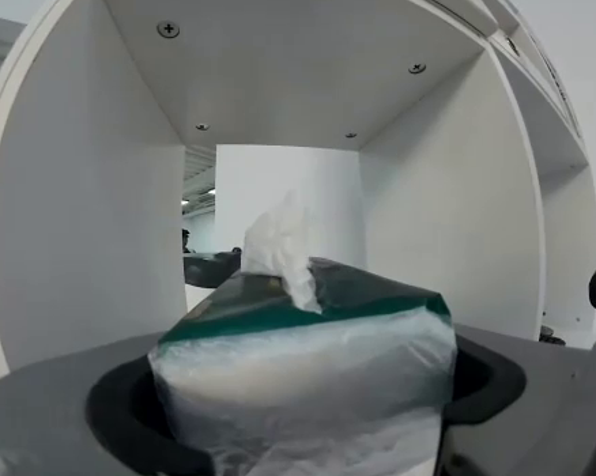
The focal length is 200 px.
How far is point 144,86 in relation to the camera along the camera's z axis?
0.398 ft

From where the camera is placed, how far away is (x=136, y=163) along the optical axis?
0.436 ft

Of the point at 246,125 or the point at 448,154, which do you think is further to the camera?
the point at 246,125

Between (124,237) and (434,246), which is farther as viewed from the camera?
(434,246)

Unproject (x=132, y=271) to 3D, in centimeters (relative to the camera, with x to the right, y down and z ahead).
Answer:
(-12.0, 2.5, 12.8)

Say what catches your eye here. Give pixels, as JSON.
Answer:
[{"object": "pack", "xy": [304, 381]}]

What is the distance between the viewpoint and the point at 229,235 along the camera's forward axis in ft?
4.242

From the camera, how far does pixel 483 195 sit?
11.6 cm

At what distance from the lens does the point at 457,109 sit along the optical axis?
0.122 metres

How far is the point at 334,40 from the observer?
104mm

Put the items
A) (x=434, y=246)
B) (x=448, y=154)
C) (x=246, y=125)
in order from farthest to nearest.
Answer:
1. (x=246, y=125)
2. (x=434, y=246)
3. (x=448, y=154)

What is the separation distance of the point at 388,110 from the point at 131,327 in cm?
29.9

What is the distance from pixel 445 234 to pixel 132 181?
259 mm

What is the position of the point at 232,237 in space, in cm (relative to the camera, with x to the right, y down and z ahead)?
(-41.8, -0.3, 127.5)

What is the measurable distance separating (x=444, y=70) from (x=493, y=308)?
0.641ft

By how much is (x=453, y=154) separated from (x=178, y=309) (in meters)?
0.311

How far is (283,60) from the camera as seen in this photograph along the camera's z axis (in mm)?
123

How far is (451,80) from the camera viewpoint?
11.9 centimetres
